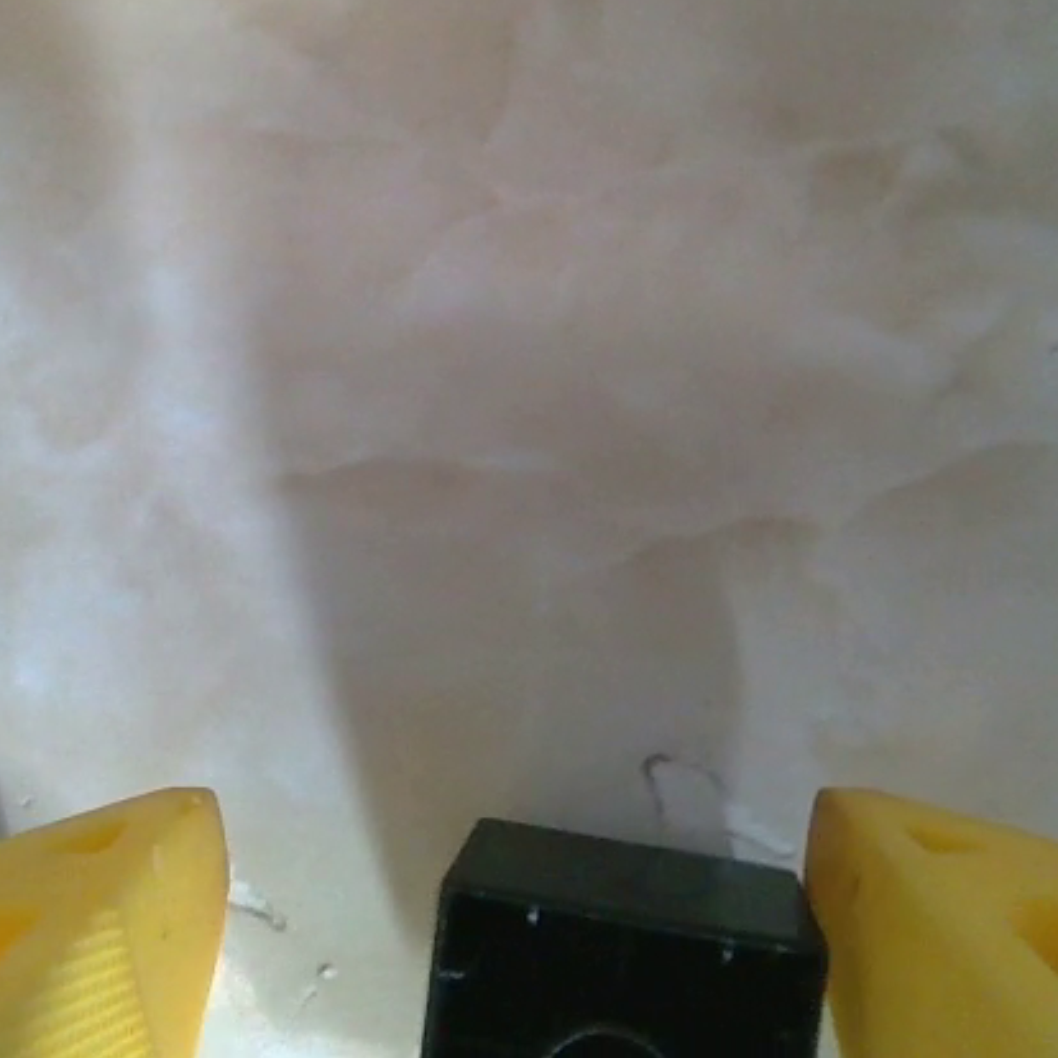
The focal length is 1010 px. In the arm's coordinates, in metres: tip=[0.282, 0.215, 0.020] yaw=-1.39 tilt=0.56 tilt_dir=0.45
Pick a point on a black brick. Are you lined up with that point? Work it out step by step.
Black brick: pixel (627, 949)
Going straight down, the gripper lands at: (518, 840)
Offset right in the picture: about 0.011 m
Offset up in the picture: about -0.006 m
Picture right, in the arm's axes = (cos(yaw), sin(yaw)) = (cos(-1.39), sin(-1.39)) = (0.180, -0.984)
Picture up, in the arm's axes = (-sin(yaw), cos(yaw)) = (0.984, 0.180)
Move = offset right * picture right + offset up * picture up = 0.011 * (0.180, -0.984) + (-0.006) * (0.984, 0.180) = (-0.004, -0.012) m
Goal = tip + move = (0.282, 0.215) + (-0.004, -0.012) = (0.278, 0.203) m
Length of the move = sqrt((-0.004)^2 + (-0.012)^2) = 0.013 m
Lined up (within 0.02 m)? 0.013 < 0.02, so yes
